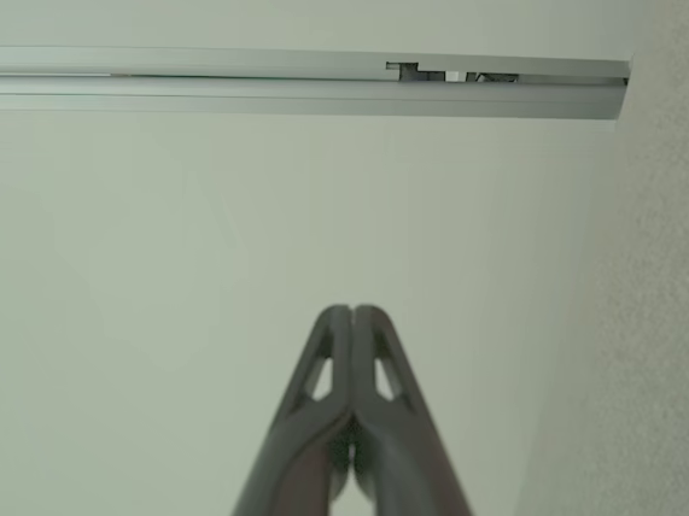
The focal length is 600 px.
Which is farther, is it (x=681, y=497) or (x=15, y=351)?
(x=15, y=351)

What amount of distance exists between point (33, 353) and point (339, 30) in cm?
68.5

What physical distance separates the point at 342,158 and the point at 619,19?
0.335 metres

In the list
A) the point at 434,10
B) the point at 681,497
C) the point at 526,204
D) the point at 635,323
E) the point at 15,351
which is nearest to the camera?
the point at 681,497

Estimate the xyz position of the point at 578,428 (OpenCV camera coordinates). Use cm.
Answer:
(15.9, 11.6, 39.4)

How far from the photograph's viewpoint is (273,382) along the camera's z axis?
91.7 centimetres

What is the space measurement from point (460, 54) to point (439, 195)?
0.167 meters

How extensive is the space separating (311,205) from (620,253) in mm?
467

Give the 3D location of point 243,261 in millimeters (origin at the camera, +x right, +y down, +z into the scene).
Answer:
(-138, 4, 812)

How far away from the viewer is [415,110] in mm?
686

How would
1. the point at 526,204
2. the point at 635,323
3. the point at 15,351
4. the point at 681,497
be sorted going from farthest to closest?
1. the point at 15,351
2. the point at 526,204
3. the point at 635,323
4. the point at 681,497

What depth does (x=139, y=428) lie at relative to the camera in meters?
0.997

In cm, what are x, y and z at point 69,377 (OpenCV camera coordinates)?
(-44.4, 19.4, 95.4)

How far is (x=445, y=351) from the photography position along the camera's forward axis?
2.809 ft

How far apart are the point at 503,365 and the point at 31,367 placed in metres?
0.741

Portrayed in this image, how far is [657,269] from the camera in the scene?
0.293 meters

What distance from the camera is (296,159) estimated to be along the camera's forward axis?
73.4 centimetres

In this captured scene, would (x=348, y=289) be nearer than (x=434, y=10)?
No

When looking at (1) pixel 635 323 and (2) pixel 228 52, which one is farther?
(2) pixel 228 52

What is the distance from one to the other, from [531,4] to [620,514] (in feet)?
1.676

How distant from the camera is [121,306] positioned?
0.873m

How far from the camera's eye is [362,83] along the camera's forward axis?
26.89 inches

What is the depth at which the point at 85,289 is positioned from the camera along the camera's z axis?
0.863 meters
